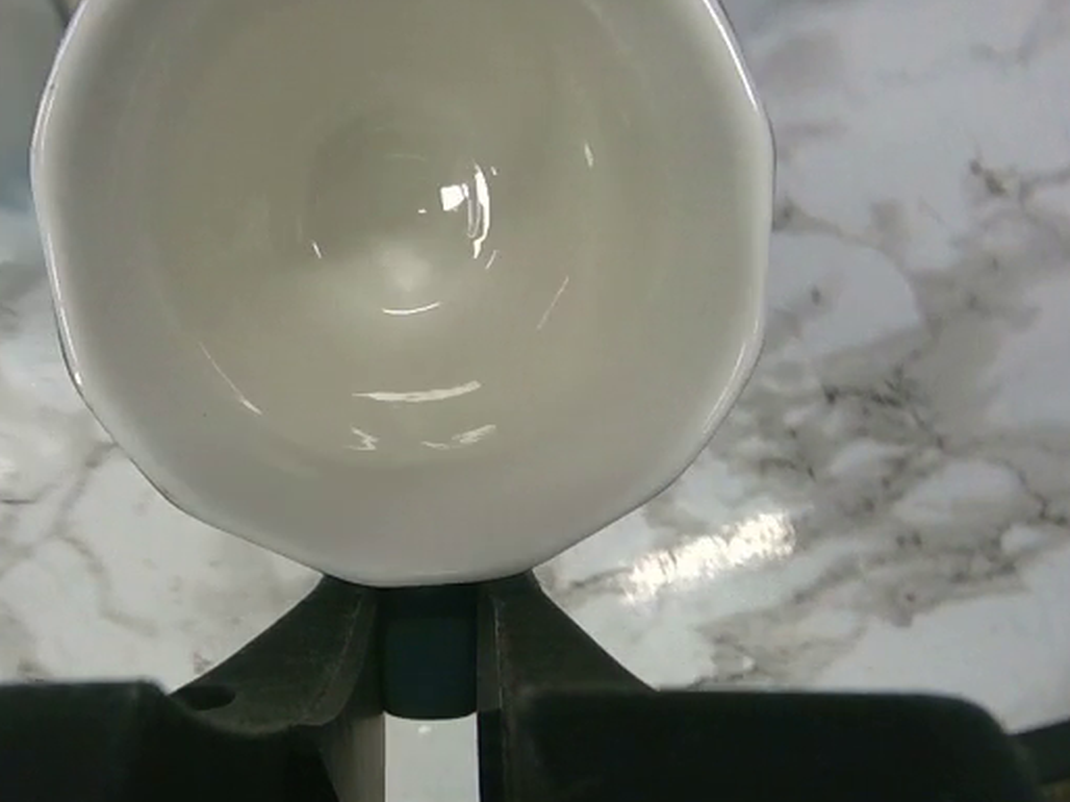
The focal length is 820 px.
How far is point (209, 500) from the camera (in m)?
0.097
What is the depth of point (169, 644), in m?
0.317
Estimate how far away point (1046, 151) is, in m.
0.281
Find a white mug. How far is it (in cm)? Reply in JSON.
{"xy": [406, 205], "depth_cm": 12.2}
